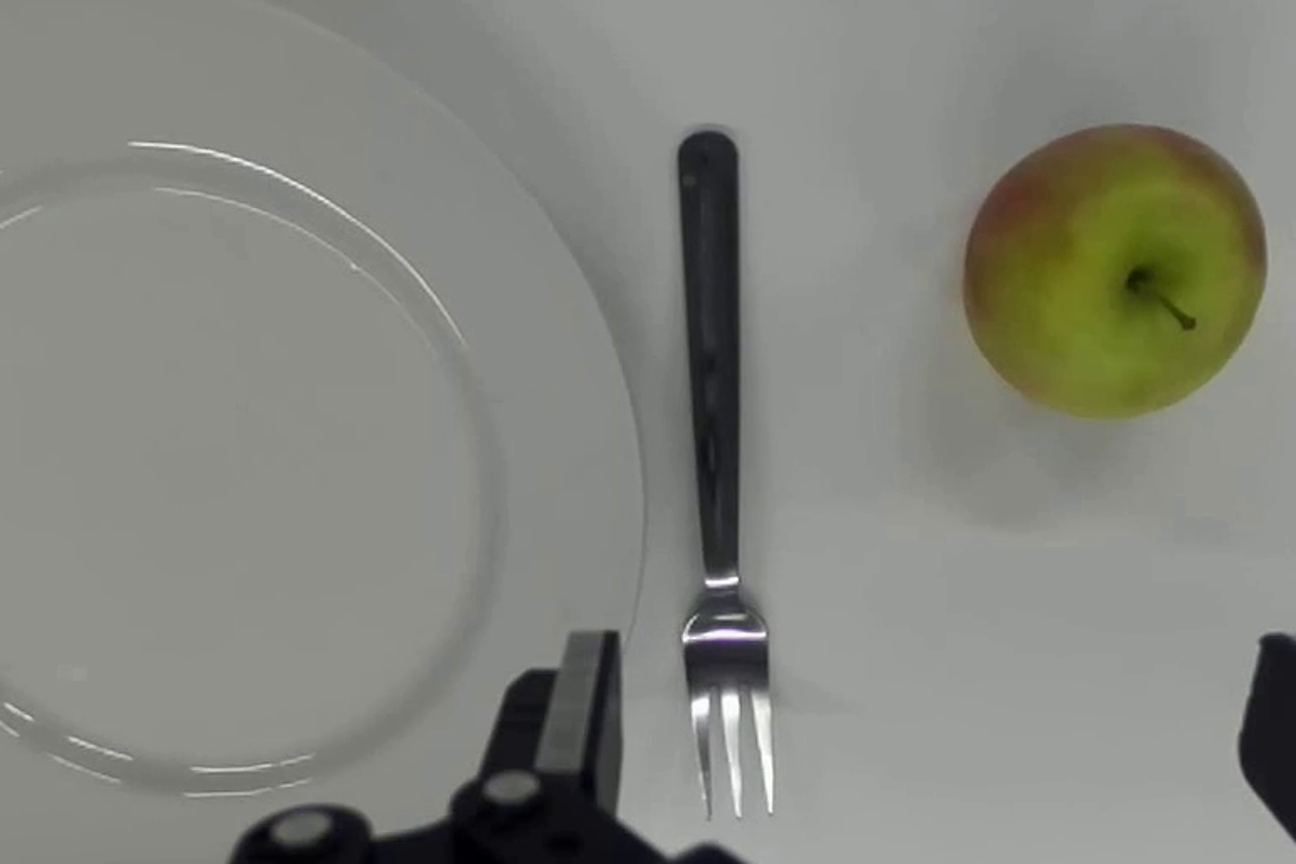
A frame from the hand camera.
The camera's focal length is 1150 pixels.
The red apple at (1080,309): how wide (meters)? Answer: 0.066m.
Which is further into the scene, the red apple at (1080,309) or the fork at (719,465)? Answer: The fork.
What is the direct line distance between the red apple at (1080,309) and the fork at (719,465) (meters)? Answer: 0.106m.
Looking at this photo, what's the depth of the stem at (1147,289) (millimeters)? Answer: 255mm.
